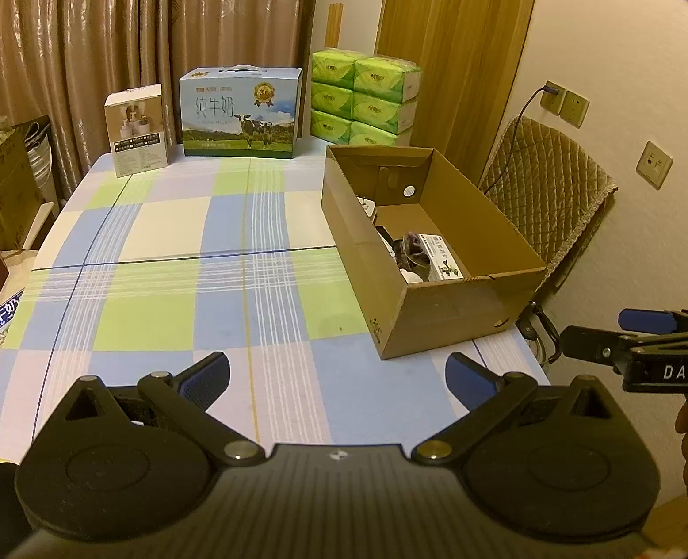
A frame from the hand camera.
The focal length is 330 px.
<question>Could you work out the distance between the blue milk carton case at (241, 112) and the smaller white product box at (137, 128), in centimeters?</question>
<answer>23.7</answer>
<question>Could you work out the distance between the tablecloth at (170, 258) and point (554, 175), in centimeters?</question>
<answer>91.9</answer>
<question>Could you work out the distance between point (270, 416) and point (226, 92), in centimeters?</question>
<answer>63.8</answer>
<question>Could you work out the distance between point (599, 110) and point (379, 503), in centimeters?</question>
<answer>97.4</answer>
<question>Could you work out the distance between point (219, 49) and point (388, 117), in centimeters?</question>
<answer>103.4</answer>
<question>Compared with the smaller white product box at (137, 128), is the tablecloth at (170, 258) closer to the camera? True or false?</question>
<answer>true</answer>
